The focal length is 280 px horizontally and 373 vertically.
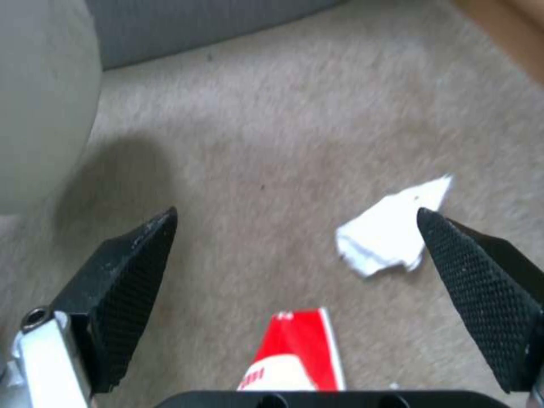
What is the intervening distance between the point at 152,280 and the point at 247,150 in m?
0.308

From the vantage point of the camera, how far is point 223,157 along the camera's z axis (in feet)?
1.295

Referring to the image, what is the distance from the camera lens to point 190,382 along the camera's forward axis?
0.262m

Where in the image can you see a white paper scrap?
(391, 230)

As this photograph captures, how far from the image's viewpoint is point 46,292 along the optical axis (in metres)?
0.321

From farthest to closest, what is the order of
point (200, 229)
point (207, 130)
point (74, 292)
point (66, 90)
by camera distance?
point (207, 130)
point (200, 229)
point (66, 90)
point (74, 292)

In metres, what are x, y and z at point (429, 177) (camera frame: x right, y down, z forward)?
(0.197, -0.025, 0.342)

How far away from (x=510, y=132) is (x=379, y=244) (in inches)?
9.41

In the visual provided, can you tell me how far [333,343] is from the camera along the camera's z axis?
253 mm

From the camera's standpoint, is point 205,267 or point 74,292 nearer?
point 74,292

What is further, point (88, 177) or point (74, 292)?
point (88, 177)

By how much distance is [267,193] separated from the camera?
1.170 ft

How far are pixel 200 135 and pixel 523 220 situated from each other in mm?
414

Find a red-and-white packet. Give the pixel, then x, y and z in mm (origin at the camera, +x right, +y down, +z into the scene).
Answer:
(294, 354), at (20, 98, 237)

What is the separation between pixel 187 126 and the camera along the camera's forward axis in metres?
0.432

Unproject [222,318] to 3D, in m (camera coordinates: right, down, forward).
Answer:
(-0.051, 0.090, 0.287)

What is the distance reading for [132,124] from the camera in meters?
0.446

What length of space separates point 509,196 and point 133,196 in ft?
1.533

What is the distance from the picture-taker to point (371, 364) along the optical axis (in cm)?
25.5
